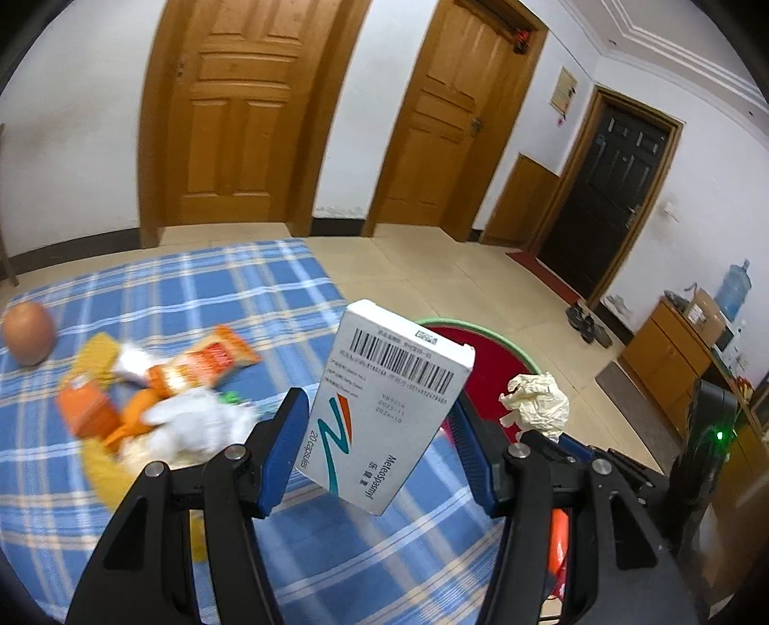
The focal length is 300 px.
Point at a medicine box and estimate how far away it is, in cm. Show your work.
Location: (385, 409)
Edges: (319, 383), (434, 436)
Span in pixels = sqrt((434 - 319)^2 + (436 - 383)^2) = 127 px
Physical span ≈ 4.8 cm
Depth = focal length * physical span / span in pixels = 300 * 4.8 / 127 = 11.3 cm
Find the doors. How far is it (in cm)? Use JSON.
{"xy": [236, 111], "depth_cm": 112.7}
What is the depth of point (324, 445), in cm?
11.7
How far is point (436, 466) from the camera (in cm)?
23.2
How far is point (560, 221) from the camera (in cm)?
245.4
